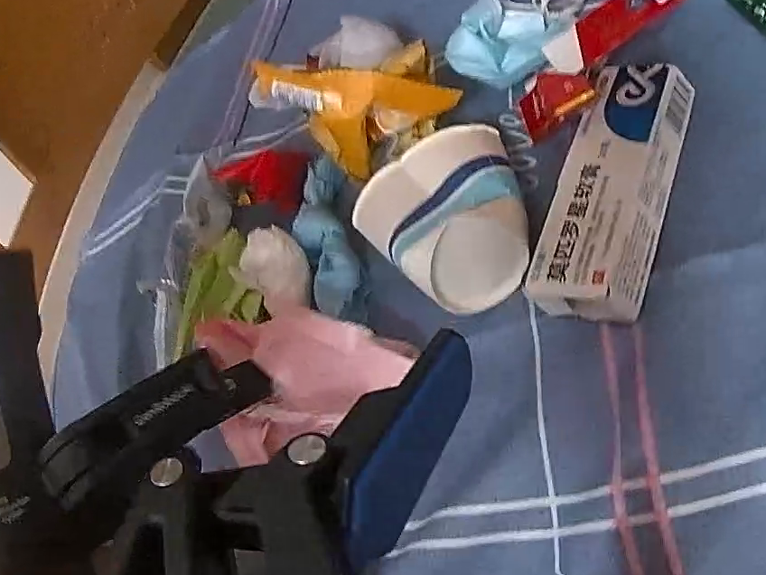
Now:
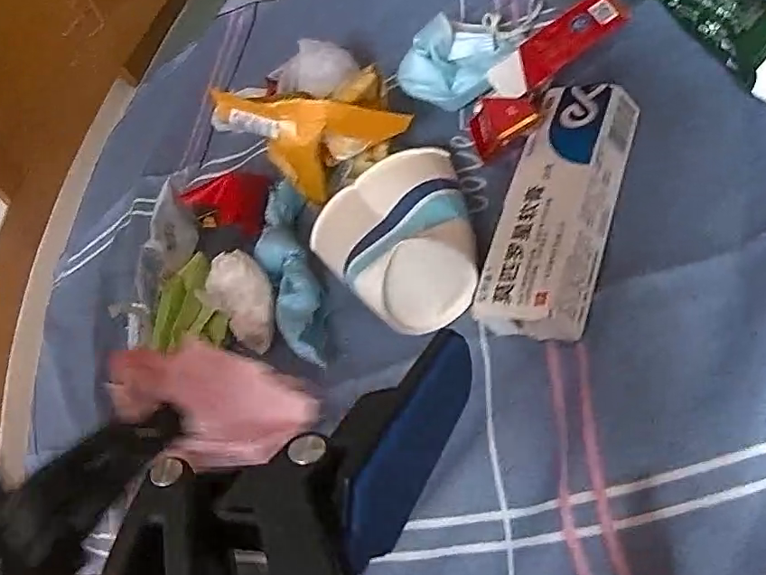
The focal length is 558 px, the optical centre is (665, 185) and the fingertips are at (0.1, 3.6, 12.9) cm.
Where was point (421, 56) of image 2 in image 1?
[470, 33]
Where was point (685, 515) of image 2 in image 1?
[737, 504]
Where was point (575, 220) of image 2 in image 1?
[633, 199]
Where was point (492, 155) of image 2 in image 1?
[546, 132]
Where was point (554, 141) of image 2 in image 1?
[609, 119]
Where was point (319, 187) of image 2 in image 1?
[363, 162]
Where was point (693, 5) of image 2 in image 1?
out of view
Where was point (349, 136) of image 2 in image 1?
[397, 110]
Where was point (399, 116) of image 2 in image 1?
[449, 91]
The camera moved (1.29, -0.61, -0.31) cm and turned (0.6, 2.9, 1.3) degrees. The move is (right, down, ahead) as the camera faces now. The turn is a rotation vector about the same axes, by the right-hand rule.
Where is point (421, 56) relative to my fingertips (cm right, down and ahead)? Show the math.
Same point in image 1: (470, 33)
Lens distortion: too large to triangulate
Depth: about 30.7 cm
Right of the camera: about -14.8 cm
Down from the camera: about -7.8 cm
Offset = (right, down, depth) - fingertips = (-14.8, -7.8, 30.7) - (0.1, 3.6, 12.9) = (-14.9, -11.4, 17.8) cm
Between the fingers? no
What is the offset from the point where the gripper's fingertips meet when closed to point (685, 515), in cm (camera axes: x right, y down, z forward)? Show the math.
Same point in image 1: (737, 504)
Lens distortion: too large to triangulate
Depth: about 18.0 cm
Right of the camera: about 0.7 cm
Down from the camera: about 12.2 cm
Offset = (right, down, depth) - fingertips = (0.7, 12.2, 18.0) - (0.1, 3.6, 12.9) = (0.6, 8.6, 5.1) cm
Between the fingers? no
